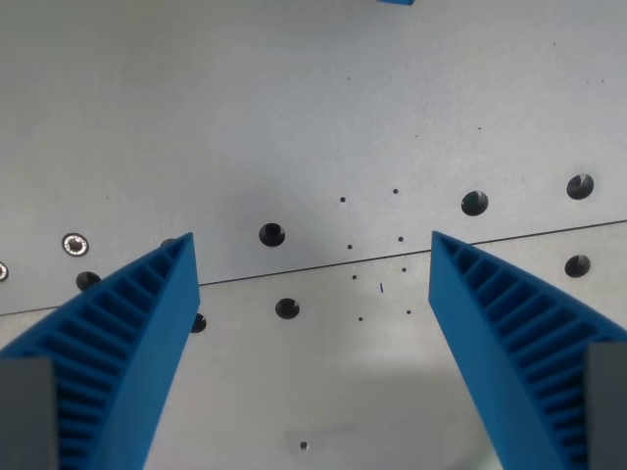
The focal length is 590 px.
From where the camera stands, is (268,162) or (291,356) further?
(291,356)

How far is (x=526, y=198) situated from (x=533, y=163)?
0.98 inches

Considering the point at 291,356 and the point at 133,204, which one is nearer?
the point at 133,204

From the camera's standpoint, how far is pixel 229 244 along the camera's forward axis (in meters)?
0.41

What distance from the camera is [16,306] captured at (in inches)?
17.01

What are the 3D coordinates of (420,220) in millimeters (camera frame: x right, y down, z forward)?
(72, -14, 409)

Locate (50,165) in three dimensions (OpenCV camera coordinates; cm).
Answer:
(-17.2, -4.9, 38.6)

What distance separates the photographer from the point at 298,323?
17.44 inches

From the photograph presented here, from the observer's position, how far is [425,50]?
14.14 inches

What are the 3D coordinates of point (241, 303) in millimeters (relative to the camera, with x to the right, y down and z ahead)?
(-55, 45, 434)

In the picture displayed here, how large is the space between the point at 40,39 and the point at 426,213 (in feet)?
0.87

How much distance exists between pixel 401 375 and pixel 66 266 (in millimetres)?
262

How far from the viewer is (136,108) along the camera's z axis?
1.215 ft

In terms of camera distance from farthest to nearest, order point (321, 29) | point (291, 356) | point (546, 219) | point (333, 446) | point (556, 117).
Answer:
point (333, 446), point (291, 356), point (546, 219), point (556, 117), point (321, 29)

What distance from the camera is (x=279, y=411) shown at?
18.91 inches

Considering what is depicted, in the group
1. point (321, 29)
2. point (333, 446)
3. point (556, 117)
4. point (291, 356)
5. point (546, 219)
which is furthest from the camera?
point (333, 446)

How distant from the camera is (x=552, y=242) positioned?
0.42 metres

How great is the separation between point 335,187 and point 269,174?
0.04m

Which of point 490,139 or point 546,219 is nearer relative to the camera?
point 490,139

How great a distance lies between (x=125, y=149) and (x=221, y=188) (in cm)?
6.5

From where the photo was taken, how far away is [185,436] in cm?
49.0

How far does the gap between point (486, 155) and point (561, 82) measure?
6.1 centimetres

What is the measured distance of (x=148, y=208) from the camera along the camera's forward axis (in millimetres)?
400
